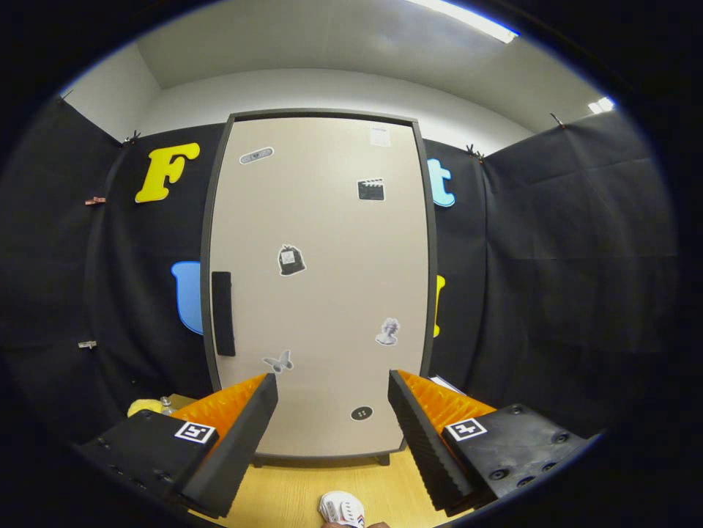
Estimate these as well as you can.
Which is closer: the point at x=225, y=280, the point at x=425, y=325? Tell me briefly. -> Going with the point at x=225, y=280.
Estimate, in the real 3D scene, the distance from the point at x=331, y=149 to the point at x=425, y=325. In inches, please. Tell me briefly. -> Somewhere around 14.3 inches.
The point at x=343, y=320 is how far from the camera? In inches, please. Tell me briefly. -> Approximately 13.7 inches.
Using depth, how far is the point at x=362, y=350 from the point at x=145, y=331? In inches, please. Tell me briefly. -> Straight line: 35.5 inches.
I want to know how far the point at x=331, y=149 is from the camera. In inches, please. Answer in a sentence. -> The point at x=331, y=149 sits about 14.0 inches away.
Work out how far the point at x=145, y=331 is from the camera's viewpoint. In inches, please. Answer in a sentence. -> That's 25.8 inches.
